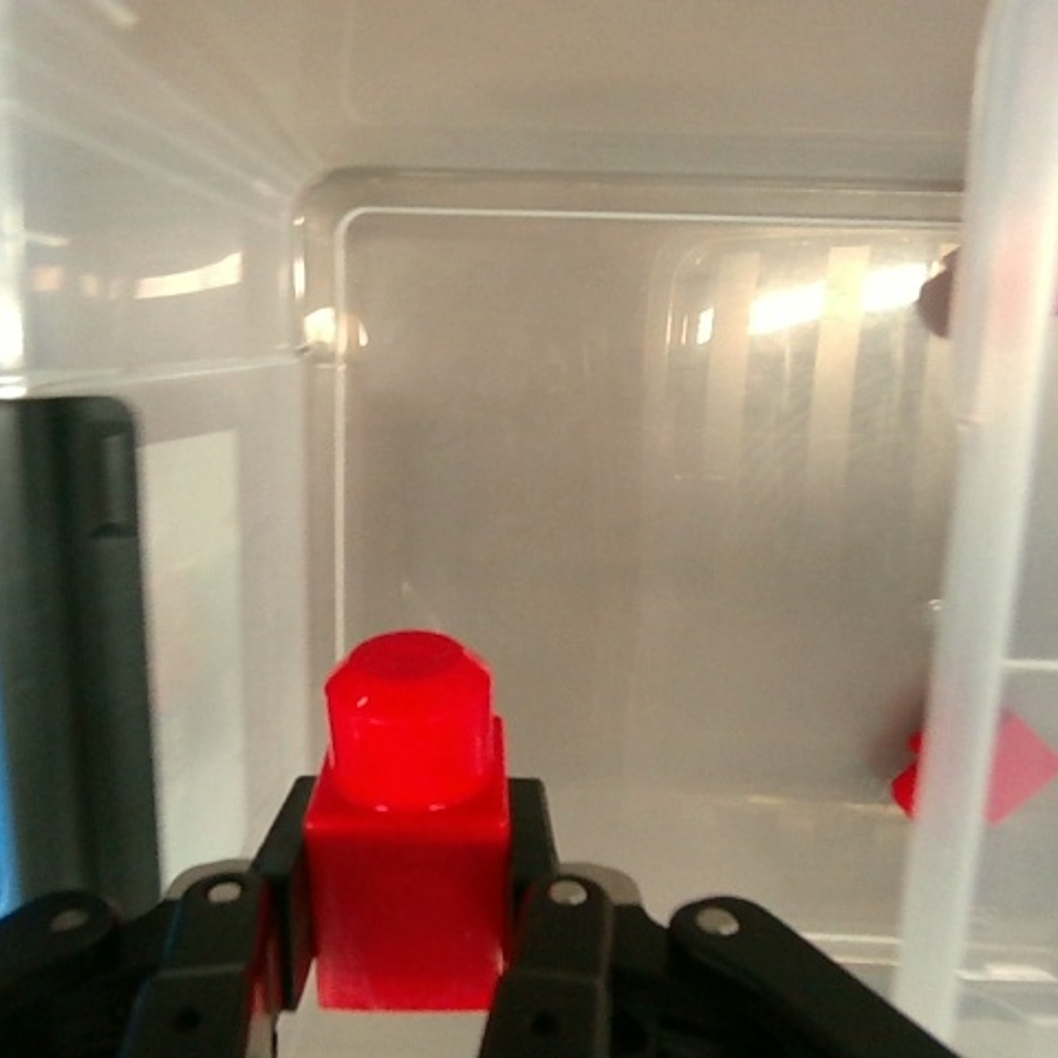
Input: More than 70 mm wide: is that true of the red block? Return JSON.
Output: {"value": false}
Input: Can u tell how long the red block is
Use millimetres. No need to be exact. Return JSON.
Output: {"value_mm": 58}
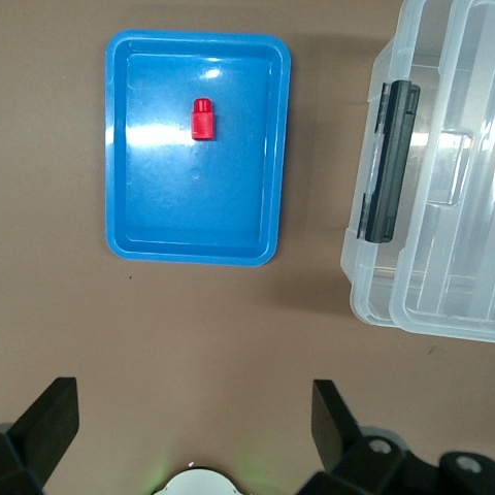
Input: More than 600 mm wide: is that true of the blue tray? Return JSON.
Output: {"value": false}
